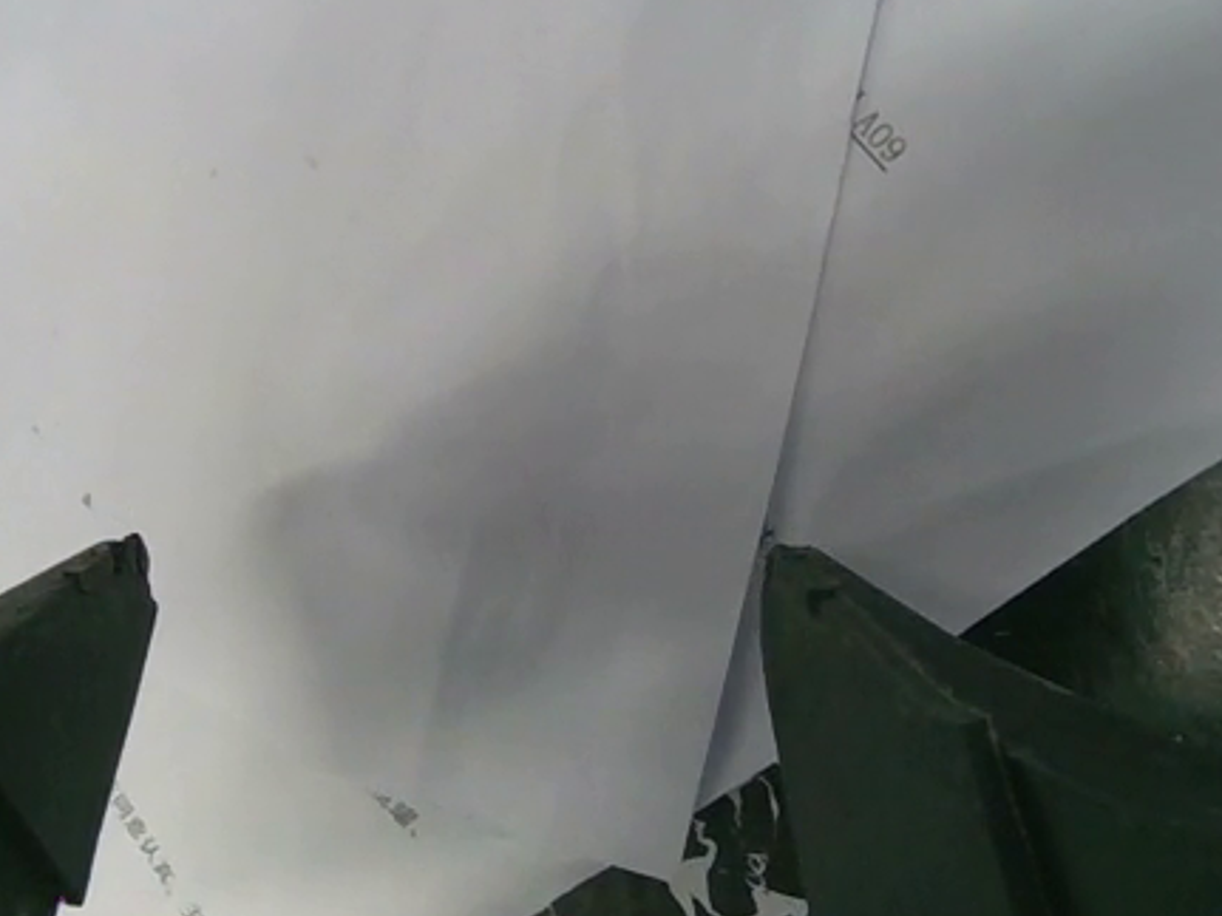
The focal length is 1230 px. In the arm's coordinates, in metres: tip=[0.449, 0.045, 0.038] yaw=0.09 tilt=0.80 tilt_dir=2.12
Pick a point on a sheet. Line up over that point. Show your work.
Sheet: pixel (228, 208)
Where the gripper would land: (516, 529)
Error right in the picture ≈ -0.043 m
Error up in the picture ≈ 0.043 m
Picture right, in the arm's axes = (cos(yaw), sin(yaw)) = (cos(0.09), sin(0.09)) = (0.996, 0.090)
Picture up, in the arm's axes = (-sin(yaw), cos(yaw)) = (-0.090, 0.996)
Move = error right × picture right + error up × picture up = -0.043 × (0.996, 0.090) + 0.043 × (-0.090, 0.996) = (-0.047, 0.039) m
Target = tip + move = (0.449, 0.045) + (-0.047, 0.039) = (0.402, 0.084) m
Length of the move = √((-0.047)² + 0.039²) = 0.061 m
Lined up before moving (within 0.02 m)? 0.061 ≥ 0.02, so no
